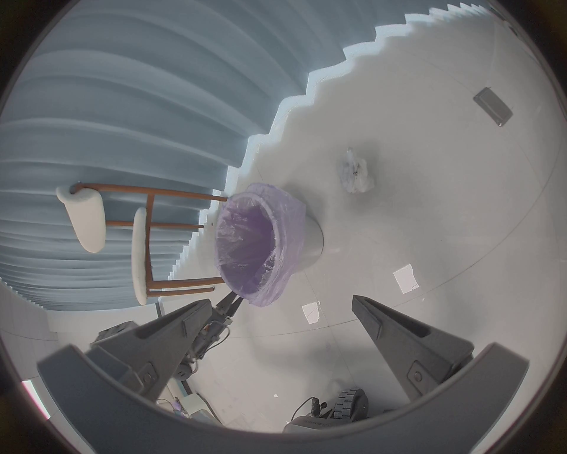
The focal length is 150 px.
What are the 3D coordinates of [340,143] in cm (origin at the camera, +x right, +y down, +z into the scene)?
(18.7, -27.3, 44.9)

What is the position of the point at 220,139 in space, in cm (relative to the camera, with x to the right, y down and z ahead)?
(-27.6, -38.1, 58.8)

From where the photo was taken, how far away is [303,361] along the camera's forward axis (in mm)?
477

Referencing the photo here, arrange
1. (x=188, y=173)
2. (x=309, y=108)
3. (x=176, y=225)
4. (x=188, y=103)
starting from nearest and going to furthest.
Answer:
(x=188, y=103)
(x=309, y=108)
(x=188, y=173)
(x=176, y=225)

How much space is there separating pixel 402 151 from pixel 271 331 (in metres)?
0.80

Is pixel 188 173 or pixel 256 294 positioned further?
pixel 188 173

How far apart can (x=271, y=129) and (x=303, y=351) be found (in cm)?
95.9

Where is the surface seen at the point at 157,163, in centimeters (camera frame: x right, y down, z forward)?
(-54.5, -27.7, 52.0)

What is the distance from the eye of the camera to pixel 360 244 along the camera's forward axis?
0.40 m

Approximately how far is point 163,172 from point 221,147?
0.942ft

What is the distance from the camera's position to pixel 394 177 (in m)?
0.35

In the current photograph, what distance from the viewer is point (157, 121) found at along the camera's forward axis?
0.37 meters

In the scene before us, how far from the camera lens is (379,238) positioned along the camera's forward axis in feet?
1.22

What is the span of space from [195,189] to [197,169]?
125 mm

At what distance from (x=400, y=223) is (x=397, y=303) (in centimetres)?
21.2

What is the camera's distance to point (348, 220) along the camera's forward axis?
0.43 m

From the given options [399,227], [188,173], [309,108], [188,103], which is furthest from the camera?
[188,173]

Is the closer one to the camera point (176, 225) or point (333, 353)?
point (333, 353)

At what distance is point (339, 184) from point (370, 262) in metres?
0.25

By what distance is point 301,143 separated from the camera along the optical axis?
547 mm

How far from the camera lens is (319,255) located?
1.557ft

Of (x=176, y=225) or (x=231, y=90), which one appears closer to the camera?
(x=231, y=90)

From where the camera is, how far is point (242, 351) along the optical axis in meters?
0.71
